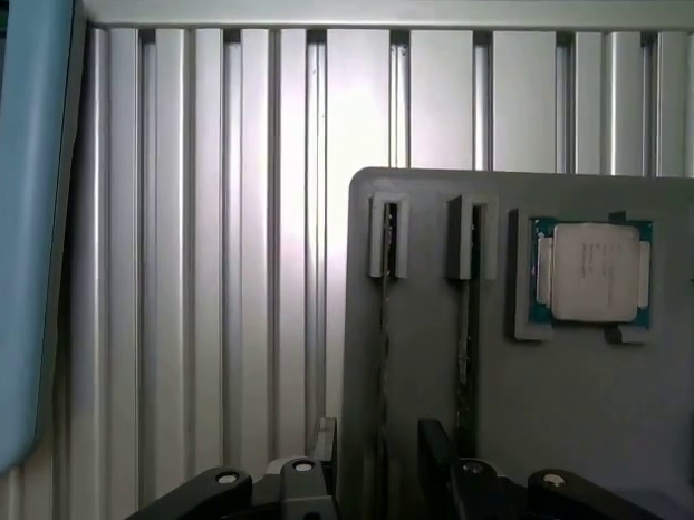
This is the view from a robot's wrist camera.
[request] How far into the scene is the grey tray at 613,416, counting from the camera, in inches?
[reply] roughly 7.9 inches
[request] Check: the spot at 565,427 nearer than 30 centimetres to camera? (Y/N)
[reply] Y
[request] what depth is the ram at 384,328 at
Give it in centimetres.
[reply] roughly 19.2 centimetres
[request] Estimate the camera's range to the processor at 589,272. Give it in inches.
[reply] roughly 7.4 inches
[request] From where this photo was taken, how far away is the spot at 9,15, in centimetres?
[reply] roughly 17.4 centimetres
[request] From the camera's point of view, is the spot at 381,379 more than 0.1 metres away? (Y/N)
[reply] Y
